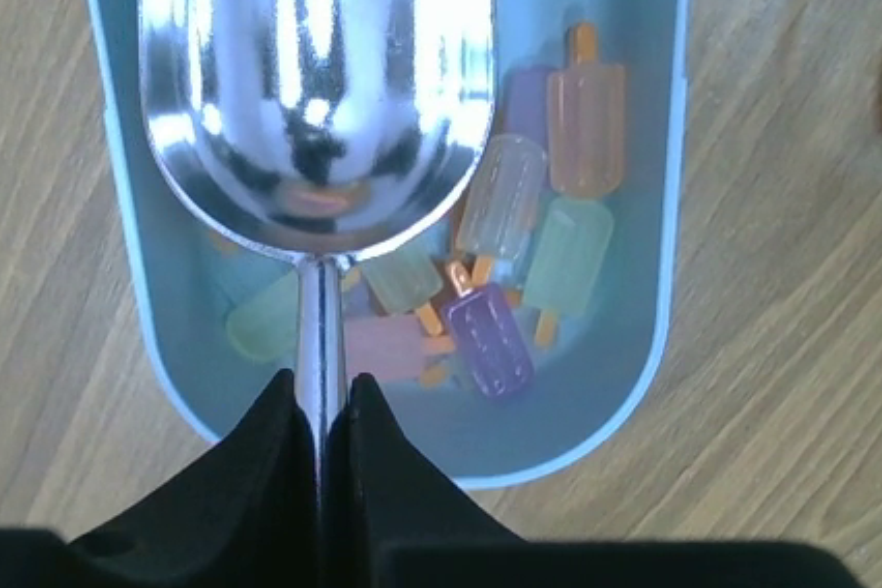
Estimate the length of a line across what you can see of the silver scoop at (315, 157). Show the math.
Actual size ≈ 5.9 cm
Edges: (155, 159), (478, 155)
Size in the image = √((478 - 155)² + (159 - 155)²) = 323 px
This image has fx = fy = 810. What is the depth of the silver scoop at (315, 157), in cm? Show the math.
Distance from the camera = focal length · actual size / size in the image = 810 · 5.9 / 323 = 14.8 cm
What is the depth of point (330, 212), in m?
0.142
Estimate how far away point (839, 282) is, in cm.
19.1
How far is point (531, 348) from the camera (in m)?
0.192
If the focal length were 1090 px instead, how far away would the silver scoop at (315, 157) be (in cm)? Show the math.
Distance from the camera = focal length · actual size / size in the image = 1090 · 5.9 / 323 = 19.9 cm
